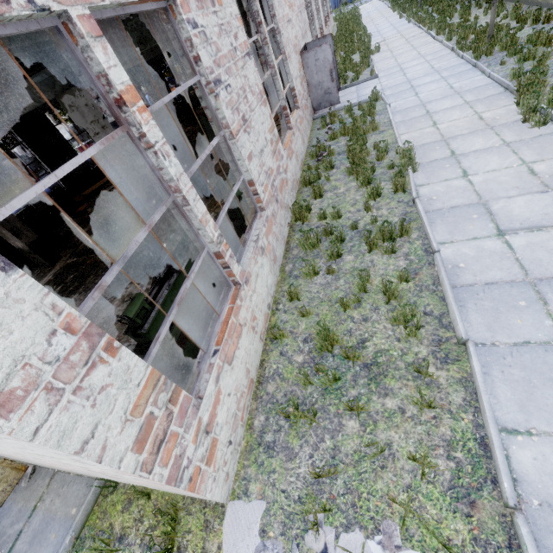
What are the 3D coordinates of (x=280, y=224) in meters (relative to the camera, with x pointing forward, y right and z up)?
(6.21, 0.09, 1.17)

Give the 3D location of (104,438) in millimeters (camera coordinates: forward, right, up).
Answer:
(1985, -1232, -1163)

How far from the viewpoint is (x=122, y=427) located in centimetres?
212

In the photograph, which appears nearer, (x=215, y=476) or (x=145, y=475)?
(x=145, y=475)

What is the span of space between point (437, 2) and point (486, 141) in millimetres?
21241

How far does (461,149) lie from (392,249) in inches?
150

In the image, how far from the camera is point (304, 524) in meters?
2.89

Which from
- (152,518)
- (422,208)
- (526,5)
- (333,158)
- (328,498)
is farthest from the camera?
(526,5)

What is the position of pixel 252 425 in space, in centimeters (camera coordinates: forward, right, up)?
(379, -33, -204)

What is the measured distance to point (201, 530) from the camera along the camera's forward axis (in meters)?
3.16

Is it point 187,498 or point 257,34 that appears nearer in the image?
point 187,498

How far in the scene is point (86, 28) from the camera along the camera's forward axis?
2230 millimetres

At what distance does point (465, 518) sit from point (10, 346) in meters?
3.84

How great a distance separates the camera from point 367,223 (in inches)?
233

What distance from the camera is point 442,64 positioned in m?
11.2

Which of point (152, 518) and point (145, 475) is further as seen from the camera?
point (152, 518)

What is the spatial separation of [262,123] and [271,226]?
2.23 m

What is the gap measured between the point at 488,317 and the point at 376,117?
28.4 feet

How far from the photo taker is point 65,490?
13.3 ft

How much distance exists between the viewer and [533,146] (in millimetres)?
5812

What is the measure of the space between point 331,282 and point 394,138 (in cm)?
573

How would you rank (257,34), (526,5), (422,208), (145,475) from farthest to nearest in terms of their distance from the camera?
(526,5) > (257,34) > (422,208) > (145,475)

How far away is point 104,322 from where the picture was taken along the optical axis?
6.50 meters
